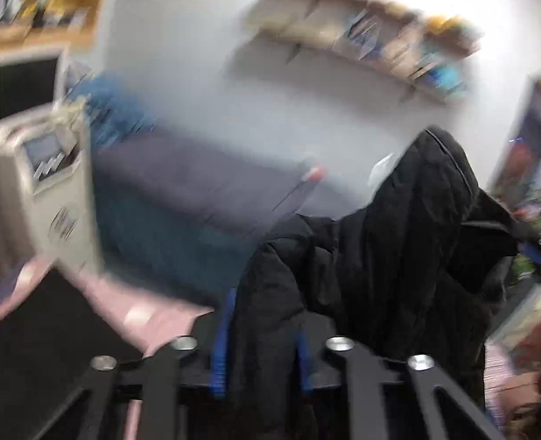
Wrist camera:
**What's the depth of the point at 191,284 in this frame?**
~123 centimetres

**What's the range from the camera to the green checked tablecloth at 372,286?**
not visible

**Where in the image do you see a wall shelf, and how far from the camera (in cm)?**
360,36, 115 centimetres

